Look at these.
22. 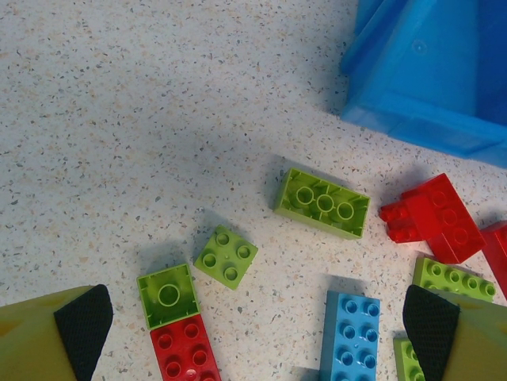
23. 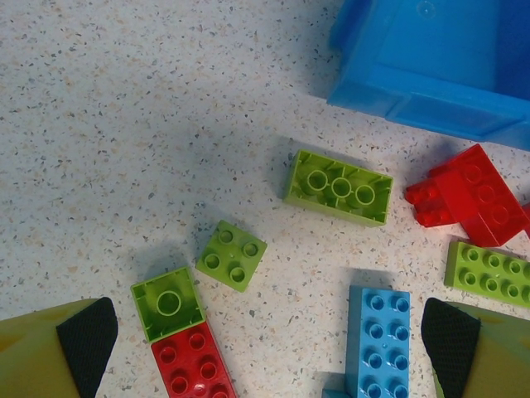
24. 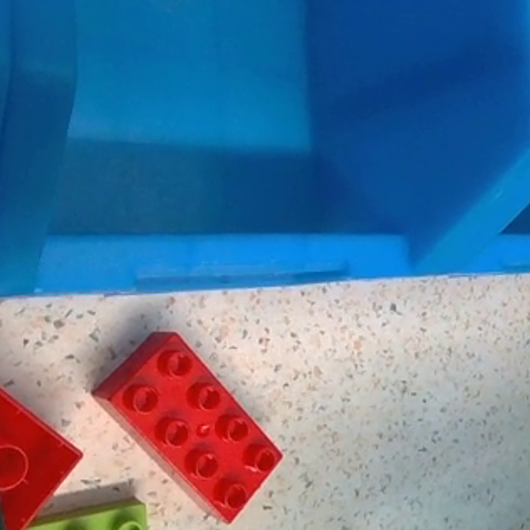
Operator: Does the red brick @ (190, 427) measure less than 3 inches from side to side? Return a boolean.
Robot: true
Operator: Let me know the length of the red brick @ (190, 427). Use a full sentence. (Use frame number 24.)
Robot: The object referred to as the red brick @ (190, 427) is roughly 2.6 inches long.
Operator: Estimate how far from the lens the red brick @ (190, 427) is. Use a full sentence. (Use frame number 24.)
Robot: The camera sees the red brick @ (190, 427) at a depth of 8.7 inches.
